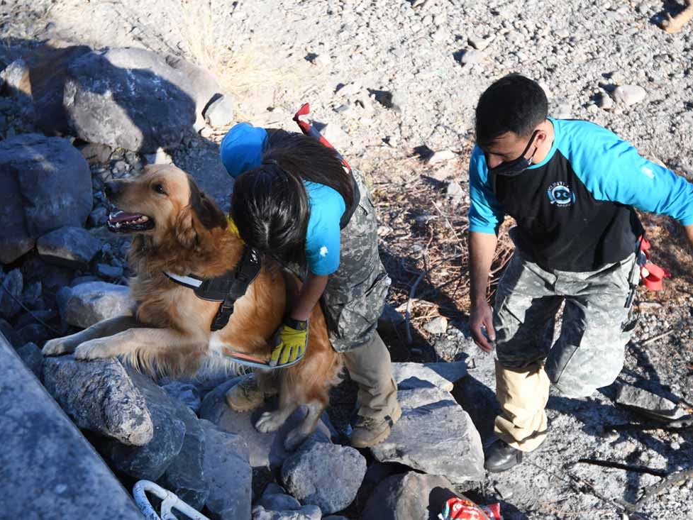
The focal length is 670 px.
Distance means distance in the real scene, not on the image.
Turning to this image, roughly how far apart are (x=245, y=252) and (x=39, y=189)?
269cm

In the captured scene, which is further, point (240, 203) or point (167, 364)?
point (167, 364)

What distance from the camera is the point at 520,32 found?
8.30 metres

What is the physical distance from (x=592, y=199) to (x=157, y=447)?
2.22 metres

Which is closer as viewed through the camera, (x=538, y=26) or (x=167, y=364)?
(x=167, y=364)

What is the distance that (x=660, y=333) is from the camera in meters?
4.92

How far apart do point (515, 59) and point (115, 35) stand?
186 inches

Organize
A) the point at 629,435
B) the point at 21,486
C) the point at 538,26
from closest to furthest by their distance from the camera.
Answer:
the point at 21,486, the point at 629,435, the point at 538,26

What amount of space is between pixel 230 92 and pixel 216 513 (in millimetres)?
5244

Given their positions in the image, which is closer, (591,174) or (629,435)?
(591,174)

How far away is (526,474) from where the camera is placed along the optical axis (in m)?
4.14

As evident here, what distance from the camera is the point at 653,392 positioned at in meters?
4.49

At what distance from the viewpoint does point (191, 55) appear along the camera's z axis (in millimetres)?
7743

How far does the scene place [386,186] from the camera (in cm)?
634

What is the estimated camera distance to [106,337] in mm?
3402

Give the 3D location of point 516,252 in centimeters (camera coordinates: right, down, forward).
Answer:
(91, -4, 359)

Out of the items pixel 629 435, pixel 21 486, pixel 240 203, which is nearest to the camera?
pixel 21 486

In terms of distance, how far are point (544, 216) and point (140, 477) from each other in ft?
7.07

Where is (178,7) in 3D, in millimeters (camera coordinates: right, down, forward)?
(-2096, -3148, 8336)

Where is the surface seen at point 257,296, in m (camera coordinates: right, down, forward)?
(-0.49, 0.20, 3.69)

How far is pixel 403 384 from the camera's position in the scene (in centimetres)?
444

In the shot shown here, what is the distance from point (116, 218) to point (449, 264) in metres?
2.96

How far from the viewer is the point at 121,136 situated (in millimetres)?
6332
